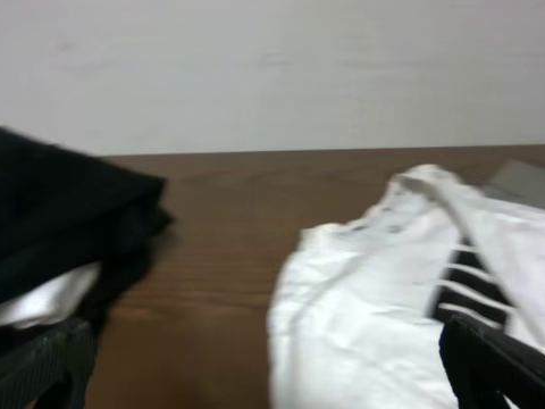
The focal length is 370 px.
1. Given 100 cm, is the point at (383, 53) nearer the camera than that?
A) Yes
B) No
A
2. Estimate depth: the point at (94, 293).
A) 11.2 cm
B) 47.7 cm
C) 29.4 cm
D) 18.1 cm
C
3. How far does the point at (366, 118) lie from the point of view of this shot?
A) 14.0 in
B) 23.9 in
B
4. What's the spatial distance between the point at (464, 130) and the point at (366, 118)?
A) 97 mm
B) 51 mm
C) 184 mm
C
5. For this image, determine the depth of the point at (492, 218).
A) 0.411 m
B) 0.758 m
A
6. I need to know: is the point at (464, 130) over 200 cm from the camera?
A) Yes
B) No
B
